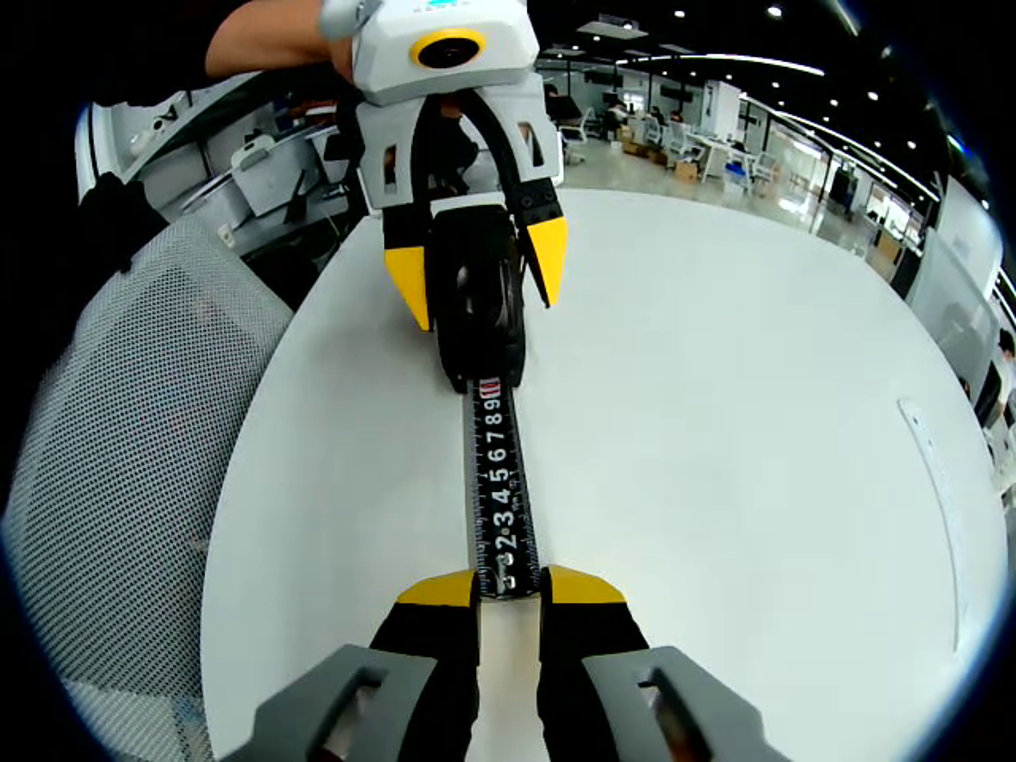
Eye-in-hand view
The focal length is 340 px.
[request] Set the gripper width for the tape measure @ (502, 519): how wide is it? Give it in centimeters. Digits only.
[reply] 2.3
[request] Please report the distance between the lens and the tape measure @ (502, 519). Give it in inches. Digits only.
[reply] 5.0
